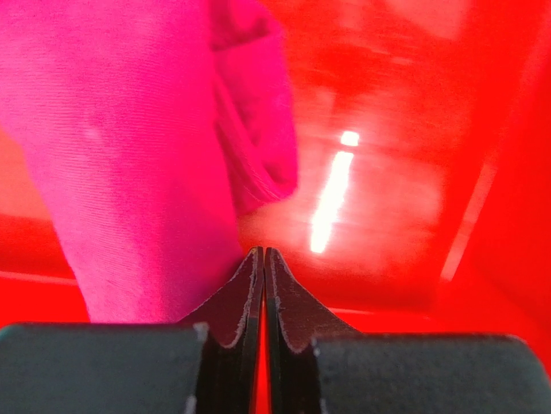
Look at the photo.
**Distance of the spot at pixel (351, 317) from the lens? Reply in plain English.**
That's 196mm.

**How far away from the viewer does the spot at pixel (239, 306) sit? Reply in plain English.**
Estimated at 87mm.

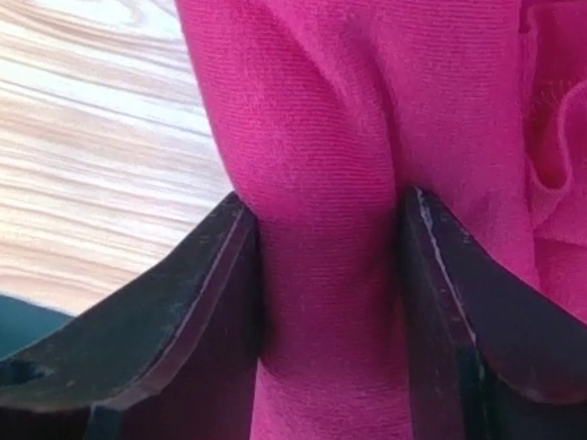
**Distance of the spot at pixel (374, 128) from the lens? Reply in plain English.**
That's 126mm.

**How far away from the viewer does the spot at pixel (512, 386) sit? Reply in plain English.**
Estimated at 67mm.

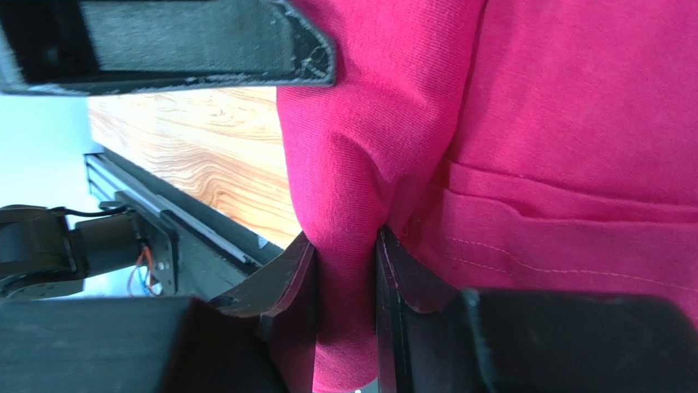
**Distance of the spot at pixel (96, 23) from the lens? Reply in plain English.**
That's 94mm.

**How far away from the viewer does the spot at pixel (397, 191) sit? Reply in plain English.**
Estimated at 134mm.

